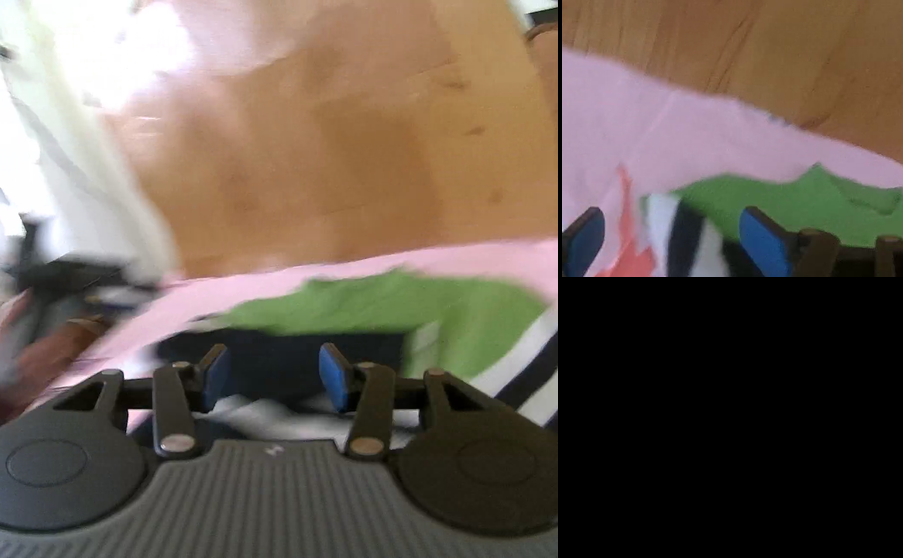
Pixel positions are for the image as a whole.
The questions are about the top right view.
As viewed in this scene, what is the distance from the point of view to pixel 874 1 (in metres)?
0.302

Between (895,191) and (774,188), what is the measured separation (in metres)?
0.158

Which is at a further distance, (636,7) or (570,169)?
(636,7)

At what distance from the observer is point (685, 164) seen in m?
0.289

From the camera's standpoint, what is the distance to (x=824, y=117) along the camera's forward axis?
15.24 inches

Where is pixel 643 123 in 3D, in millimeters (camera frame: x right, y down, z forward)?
(-75, -13, 301)

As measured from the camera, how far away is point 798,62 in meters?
0.350

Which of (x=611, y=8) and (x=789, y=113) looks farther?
(x=789, y=113)

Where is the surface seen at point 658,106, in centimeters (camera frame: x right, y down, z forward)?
(-6.7, -3.0, 32.4)

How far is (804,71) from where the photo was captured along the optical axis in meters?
0.357

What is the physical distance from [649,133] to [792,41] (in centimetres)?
16.1

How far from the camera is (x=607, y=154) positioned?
262 millimetres

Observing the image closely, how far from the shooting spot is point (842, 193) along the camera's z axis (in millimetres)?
320

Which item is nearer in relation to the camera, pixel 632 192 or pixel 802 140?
pixel 632 192

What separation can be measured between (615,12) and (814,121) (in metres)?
0.238

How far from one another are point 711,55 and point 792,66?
82 mm

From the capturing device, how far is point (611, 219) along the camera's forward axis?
0.744 feet
